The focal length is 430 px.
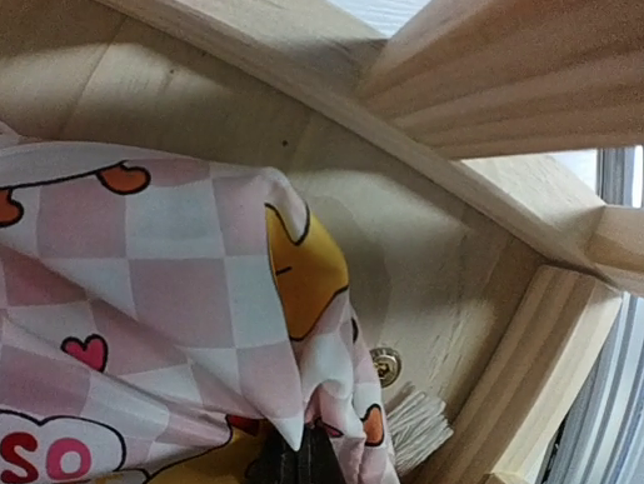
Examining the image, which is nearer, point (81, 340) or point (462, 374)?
point (81, 340)

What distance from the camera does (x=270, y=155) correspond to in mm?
98

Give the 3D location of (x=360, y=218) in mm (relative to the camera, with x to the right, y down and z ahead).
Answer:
(10, -6, 107)

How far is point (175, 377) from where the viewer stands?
0.077 m

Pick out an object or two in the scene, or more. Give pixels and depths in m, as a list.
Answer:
- duck cushion (138, 285): 0.073 m

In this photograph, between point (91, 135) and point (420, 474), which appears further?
point (420, 474)

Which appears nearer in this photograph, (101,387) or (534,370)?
(101,387)

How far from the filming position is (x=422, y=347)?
0.115m

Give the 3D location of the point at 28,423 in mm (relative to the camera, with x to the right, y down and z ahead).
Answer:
(-60, 38, 68)

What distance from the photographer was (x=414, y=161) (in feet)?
0.330

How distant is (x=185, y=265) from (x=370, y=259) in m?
0.050

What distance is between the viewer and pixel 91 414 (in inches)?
2.86

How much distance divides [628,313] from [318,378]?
0.281 meters

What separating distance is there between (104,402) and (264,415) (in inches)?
1.28

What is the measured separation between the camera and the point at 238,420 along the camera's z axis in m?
0.084

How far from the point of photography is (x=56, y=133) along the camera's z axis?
0.283ft

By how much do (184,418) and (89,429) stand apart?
0.068ft

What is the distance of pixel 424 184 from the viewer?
0.109 m
